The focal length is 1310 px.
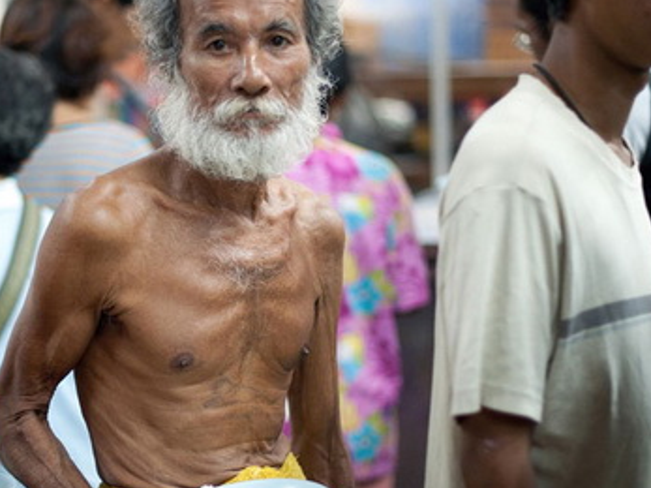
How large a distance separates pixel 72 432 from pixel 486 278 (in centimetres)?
174

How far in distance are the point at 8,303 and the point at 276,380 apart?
111 cm

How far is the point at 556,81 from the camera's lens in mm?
2063

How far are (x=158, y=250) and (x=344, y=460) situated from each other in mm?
597

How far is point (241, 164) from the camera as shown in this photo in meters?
2.28

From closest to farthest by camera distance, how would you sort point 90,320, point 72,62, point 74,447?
point 90,320 → point 74,447 → point 72,62

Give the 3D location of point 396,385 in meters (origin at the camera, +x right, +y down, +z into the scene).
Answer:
(0.24, 0.48, 4.47)

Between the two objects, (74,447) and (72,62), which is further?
(72,62)

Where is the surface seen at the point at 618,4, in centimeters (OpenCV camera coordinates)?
(43, -35, 197)

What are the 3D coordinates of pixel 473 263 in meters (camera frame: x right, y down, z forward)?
(0.21, 0.03, 1.85)

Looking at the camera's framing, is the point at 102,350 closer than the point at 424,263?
Yes

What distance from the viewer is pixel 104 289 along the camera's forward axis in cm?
225

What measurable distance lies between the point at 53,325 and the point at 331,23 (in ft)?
2.57

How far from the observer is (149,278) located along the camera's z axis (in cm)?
226

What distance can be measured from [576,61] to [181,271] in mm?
755

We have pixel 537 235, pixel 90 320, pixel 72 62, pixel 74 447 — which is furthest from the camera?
pixel 72 62

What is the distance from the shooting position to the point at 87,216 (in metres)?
2.25

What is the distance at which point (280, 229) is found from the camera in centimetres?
244

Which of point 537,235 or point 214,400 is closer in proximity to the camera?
point 537,235

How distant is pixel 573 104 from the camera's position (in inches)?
80.1

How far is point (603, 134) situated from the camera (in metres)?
2.08

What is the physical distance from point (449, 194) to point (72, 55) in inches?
107

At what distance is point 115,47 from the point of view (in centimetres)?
469
